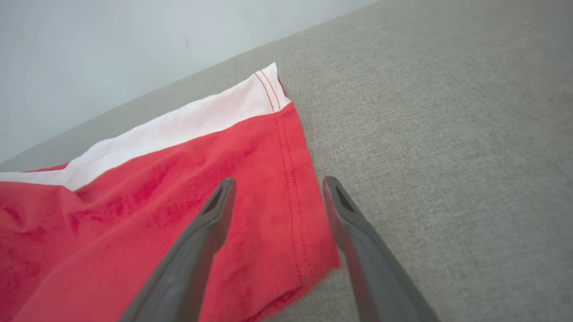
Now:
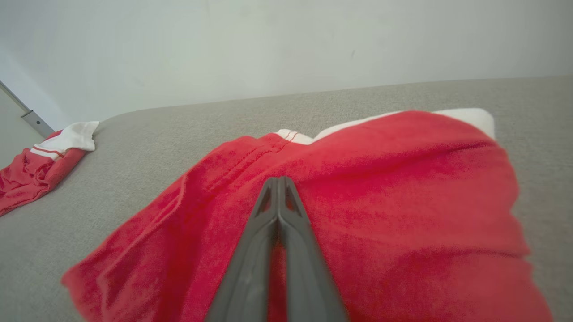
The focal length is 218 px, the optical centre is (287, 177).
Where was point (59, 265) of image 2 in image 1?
out of view
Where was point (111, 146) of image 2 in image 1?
out of view
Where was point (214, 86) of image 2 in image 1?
[74, 115]
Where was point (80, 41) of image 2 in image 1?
out of view
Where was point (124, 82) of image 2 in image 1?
out of view
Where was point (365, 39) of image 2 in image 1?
[186, 34]
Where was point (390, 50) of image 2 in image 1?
[213, 38]
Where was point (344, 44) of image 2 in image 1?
[171, 43]
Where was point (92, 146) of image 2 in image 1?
out of view
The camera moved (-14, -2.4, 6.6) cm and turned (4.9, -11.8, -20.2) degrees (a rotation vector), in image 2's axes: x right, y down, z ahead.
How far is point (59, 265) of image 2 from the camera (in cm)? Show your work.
Match in image 1: out of view, so can't triangulate
Estimated depth ≈ 17.7 cm
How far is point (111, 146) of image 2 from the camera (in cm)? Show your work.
Match in image 1: out of view, so can't triangulate
Estimated depth ≈ 32.1 cm
